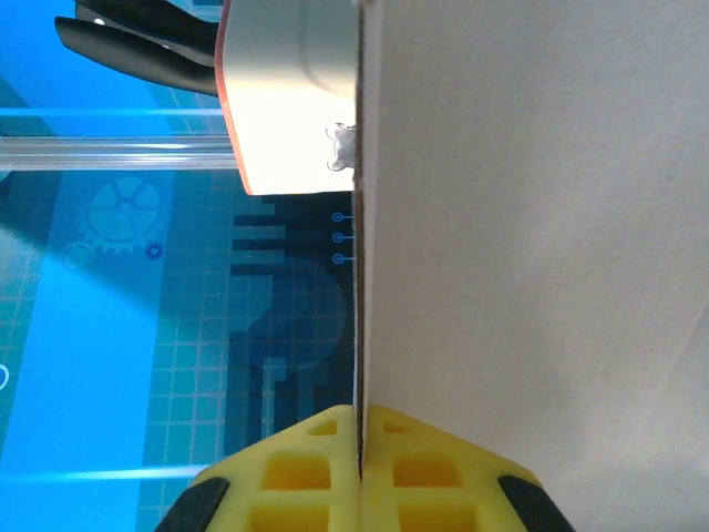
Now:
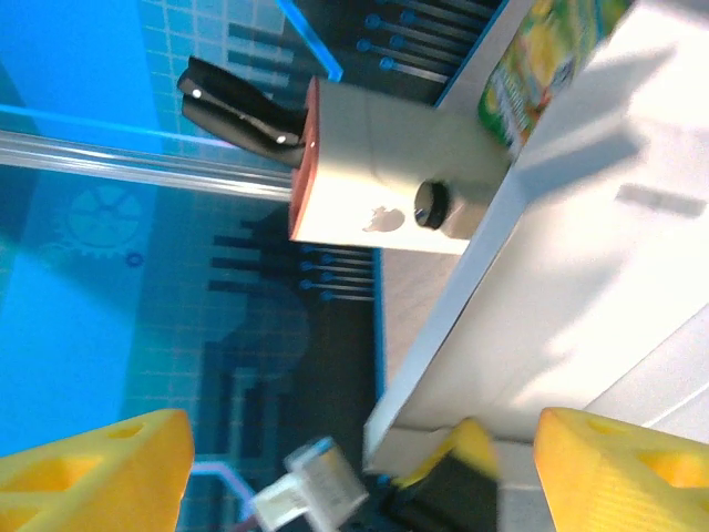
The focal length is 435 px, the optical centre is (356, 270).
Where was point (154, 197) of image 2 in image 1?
[171, 183]
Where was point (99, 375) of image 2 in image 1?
[125, 373]
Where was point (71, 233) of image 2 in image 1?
[93, 230]
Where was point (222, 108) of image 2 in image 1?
[118, 31]
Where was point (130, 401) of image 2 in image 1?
[154, 401]
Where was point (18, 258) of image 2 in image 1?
[46, 261]
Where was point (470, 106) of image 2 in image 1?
out of view
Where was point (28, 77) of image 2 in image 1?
[16, 71]
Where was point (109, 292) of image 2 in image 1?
[131, 286]
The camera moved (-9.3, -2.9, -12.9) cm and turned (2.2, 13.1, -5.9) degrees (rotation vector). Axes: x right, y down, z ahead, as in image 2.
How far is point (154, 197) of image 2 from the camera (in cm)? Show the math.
Match in image 1: (171, 183)
Lens distortion: small
Corrected for the turn = (171, 183) rotated by (-2.2, -13.1, 5.9) degrees = (52, 163)
Shift in x = 52 − 154 = -102 px
Pixels from centre = 52 − 356 = -304 px
Depth = (focal length × move right − pixels from centre × move ahead) ÷ shift = (435 × (-9.3) − (-304) × (-12.9)) ÷ (-102) = (-4045.5 − 3921.6) ÷ (-102) = -7967.1 ÷ (-102) = 78.1 cm
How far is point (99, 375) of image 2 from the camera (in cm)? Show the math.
Match in image 1: (125, 373)
Lens distortion: small
Corrected for the turn = (125, 373) rotated by (-2.2, -13.1, 5.9) degrees = (-39, 376)
Shift in x = -39 − 99 = -138 px
Pixels from centre = -39 − 356 = -395 px
Depth = (focal length × move right − pixels from centre × move ahead) ÷ shift = (435 × (-9.3) − (-395) × (-12.9)) ÷ (-138) = (-4045.5 − 5095.5) ÷ (-138) = -9141 ÷ (-138) = 66.2 cm
